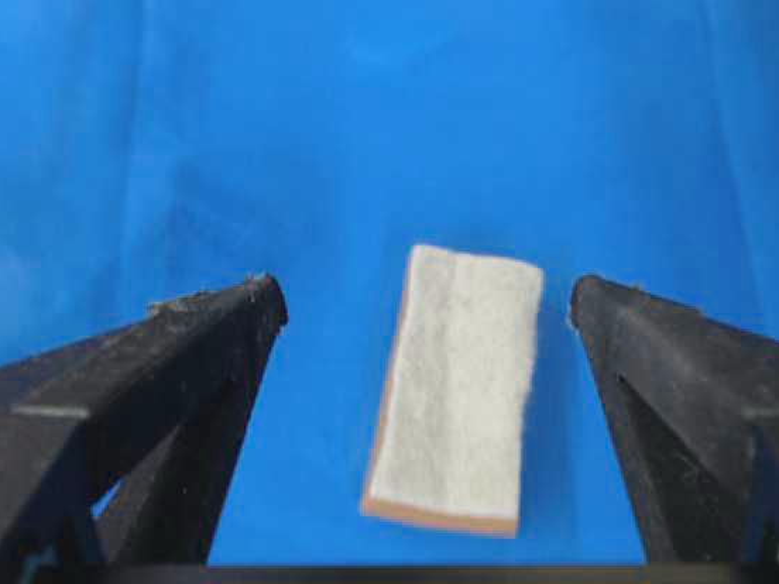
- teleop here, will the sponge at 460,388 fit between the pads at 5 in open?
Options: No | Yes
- Yes
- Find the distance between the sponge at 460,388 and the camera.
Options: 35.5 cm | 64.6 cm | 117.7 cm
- 35.5 cm
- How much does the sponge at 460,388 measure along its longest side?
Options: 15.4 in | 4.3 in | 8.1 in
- 4.3 in
